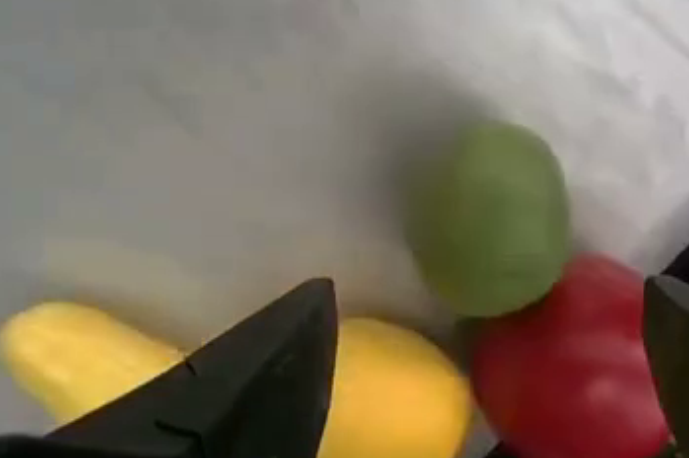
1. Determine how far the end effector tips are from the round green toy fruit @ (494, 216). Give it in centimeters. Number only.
5.9
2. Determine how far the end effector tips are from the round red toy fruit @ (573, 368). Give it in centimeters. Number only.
7.9
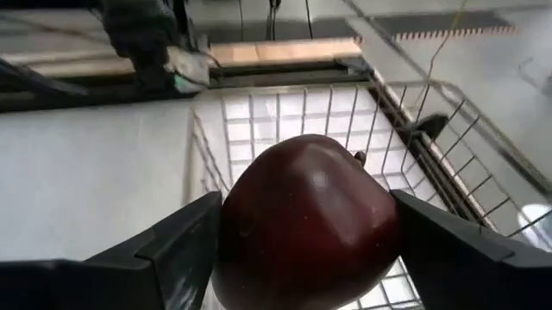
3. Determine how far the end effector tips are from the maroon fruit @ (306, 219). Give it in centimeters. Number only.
2.5
